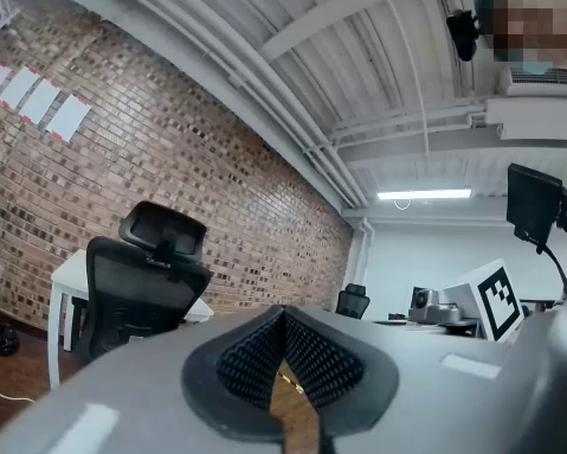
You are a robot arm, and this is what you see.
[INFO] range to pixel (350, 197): 2.75m
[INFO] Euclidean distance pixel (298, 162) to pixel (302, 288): 1.71m
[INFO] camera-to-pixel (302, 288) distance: 2.46m
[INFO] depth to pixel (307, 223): 2.42m
